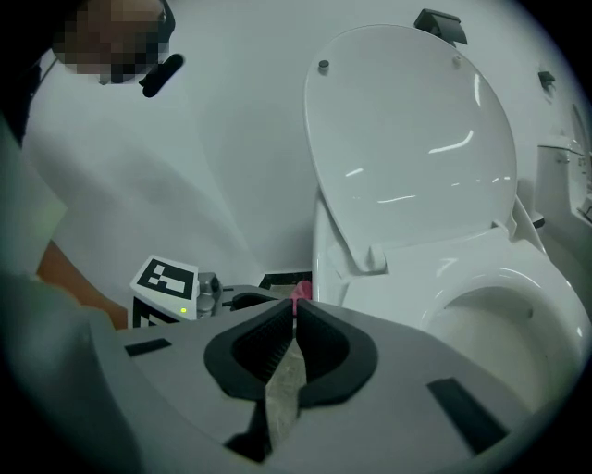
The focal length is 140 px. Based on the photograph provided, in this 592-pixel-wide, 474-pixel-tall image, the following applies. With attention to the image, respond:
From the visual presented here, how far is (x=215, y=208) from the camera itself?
0.59 metres

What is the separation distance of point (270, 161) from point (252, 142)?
10.8cm

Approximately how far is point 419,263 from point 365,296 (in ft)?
0.29

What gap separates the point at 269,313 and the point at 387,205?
8.02 inches

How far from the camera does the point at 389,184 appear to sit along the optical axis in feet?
0.58

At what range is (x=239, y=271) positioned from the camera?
2.194 ft

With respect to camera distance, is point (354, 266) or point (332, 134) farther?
point (354, 266)

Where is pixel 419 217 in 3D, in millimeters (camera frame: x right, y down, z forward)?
(185, -27, 171)

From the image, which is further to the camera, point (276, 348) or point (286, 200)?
point (286, 200)

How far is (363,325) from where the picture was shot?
66mm

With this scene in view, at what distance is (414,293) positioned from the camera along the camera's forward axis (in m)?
0.13

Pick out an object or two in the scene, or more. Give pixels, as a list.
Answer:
- cloth (301,293)

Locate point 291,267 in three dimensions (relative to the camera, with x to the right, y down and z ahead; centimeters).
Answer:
(-3.0, 17.9, 75.8)

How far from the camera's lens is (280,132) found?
44.5 cm

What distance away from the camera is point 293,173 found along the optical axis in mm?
515

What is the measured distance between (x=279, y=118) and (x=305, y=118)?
0.38 m

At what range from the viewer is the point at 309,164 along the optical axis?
0.48 m

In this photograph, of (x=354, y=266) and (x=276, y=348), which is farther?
(x=354, y=266)
